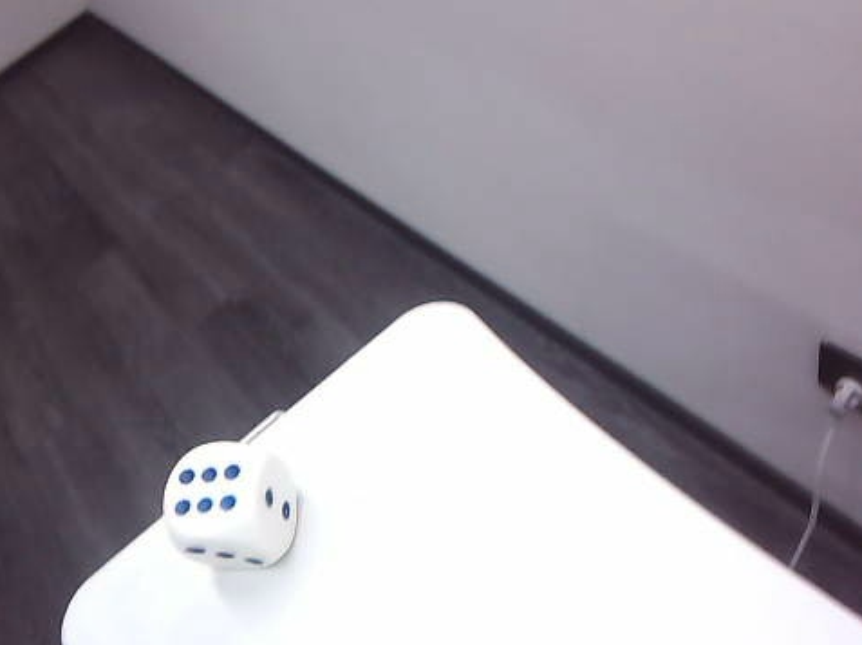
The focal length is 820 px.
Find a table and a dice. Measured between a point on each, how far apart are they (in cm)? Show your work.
Table: pixel (488, 600), depth ~ 59.0 cm
Dice: pixel (232, 508), depth ~ 62.1 cm
Difference in the image plane ~ 19.7 cm
Depth difference = 62.1 - 59.0 = 3.1 cm
Distance = sqrt(difference in the image plane**2 + depth difference**2) = sqrt(19.7**2 + 3.1**2) = 19.9 cm
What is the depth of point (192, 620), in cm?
67.3
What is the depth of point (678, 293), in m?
1.105
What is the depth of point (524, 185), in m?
1.258
